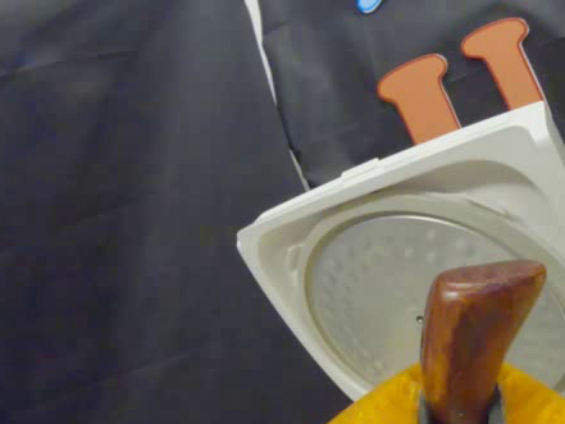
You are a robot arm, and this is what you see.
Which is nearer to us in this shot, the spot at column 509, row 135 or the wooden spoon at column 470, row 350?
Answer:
The wooden spoon at column 470, row 350
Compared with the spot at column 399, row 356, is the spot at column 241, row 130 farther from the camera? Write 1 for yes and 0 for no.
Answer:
1
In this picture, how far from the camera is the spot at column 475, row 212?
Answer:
Approximately 153 millimeters
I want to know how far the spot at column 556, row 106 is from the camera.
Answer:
Approximately 542 millimeters
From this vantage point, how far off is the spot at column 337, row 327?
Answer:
Approximately 264 millimeters
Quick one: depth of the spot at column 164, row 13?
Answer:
Approximately 930 millimeters
